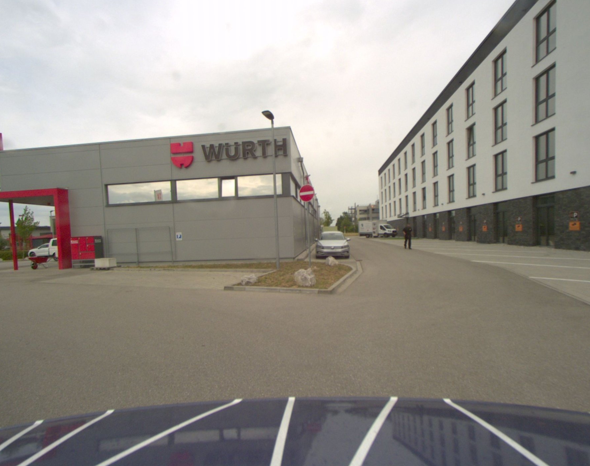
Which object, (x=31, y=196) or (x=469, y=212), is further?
(x=469, y=212)

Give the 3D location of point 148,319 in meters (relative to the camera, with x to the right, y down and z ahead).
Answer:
(-3.02, 1.78, 6.14)

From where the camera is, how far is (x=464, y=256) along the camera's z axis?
626 inches

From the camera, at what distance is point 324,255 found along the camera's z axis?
15763 mm

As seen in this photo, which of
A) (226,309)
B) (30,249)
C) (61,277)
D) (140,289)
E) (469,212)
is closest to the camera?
(226,309)

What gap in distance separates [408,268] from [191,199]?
1107 cm

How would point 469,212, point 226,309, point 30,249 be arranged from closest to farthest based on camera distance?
point 226,309, point 469,212, point 30,249

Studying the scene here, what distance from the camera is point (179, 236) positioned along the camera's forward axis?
15.7 metres

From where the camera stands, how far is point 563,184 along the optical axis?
1485 cm

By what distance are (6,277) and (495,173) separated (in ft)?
96.5

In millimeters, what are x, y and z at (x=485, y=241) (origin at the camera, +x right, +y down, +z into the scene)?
(14019, 641, 22305)

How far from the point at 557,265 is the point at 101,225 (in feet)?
68.0

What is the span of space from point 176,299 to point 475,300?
715 cm

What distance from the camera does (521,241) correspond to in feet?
59.5

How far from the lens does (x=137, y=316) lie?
6383mm

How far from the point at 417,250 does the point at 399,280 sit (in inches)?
521

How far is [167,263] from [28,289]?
5823mm

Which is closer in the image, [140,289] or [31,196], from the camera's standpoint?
[140,289]

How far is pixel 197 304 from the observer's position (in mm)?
7190

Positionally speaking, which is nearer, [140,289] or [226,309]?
[226,309]

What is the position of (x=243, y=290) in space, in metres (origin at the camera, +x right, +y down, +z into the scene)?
(-1.37, 1.55, 7.97)

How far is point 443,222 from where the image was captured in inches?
1204

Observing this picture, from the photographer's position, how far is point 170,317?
620cm
